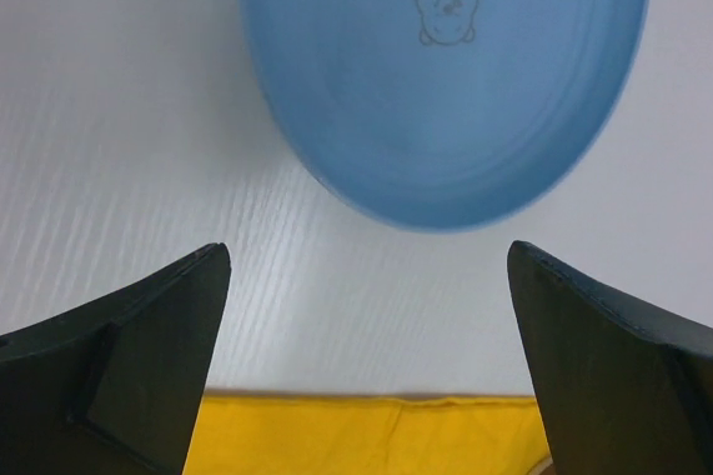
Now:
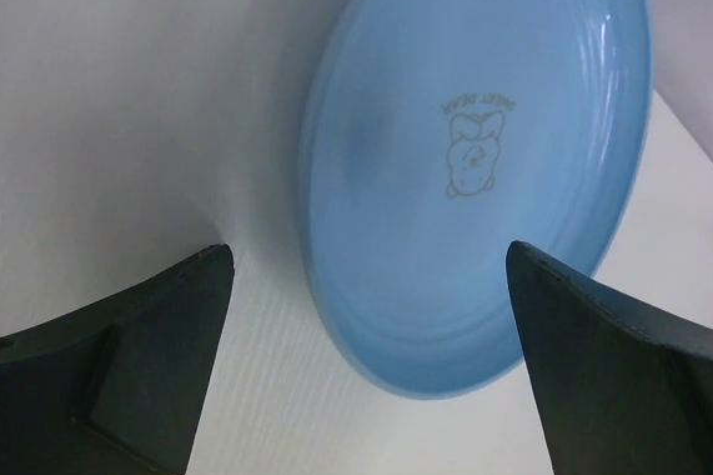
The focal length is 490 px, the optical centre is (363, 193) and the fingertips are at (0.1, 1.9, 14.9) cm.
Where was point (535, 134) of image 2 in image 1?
out of view
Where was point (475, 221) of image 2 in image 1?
[458, 72]
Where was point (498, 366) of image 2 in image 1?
[513, 204]
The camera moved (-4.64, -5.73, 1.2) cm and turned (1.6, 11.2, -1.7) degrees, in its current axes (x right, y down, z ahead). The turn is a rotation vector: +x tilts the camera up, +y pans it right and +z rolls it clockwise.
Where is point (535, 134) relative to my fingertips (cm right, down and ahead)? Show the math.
Same point in image 1: out of view, so can't triangulate
Estimated depth ~ 21.3 cm
Right of the camera = (x - centre x) * depth / focal length = (535 - 363) * 21.3 / 490 = 7.5 cm
Down from the camera = (y - centre y) * depth / focal length = (134 - 193) * 21.3 / 490 = -2.6 cm
From the fingertips = (right, down, depth) - fingertips = (7.5, -2.6, 21.3) - (0.1, 1.9, 14.9) = (7.4, -4.5, 6.4) cm
Would closing now pinch that exact spot? no
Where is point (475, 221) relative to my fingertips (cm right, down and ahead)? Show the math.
Same point in image 1: (458, 72)
Lens distortion: small
Without the rotation = (458, 72) rotated by (-1.6, -11.2, 1.7) degrees = (364, 90)
Disparity in y = 90 - 221 = -131 px
Pixels from centre = 90 - 193 = -103 px
Depth = (focal length * move down - pixels from centre * move ahead) / disparity = (490 * (-5.73) - (-103) * 1.2) / (-131) = (-2807.7 - (-123.6)) / (-131) = -2684.1 / (-131) = 20.5 cm
Right of the camera = (x - centre x) * depth / focal length = (475 - 363) * 20.5 / 490 = 4.7 cm
Down from the camera = (y - centre y) * depth / focal length = (221 - 193) * 20.5 / 490 = 1.2 cm
From the fingertips = (right, down, depth) - fingertips = (4.7, 1.2, 20.5) - (0.1, 1.9, 14.9) = (4.6, -0.7, 5.6) cm
Would closing now pinch that exact spot? no
